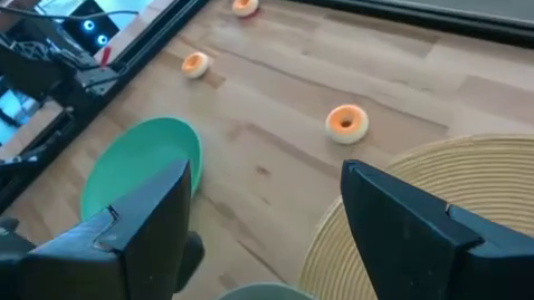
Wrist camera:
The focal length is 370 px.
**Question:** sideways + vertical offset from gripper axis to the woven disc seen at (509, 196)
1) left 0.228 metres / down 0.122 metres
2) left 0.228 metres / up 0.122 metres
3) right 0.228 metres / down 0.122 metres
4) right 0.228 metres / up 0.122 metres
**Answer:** 3

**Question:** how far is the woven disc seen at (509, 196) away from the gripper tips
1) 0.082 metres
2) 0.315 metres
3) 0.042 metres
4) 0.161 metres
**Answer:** 2

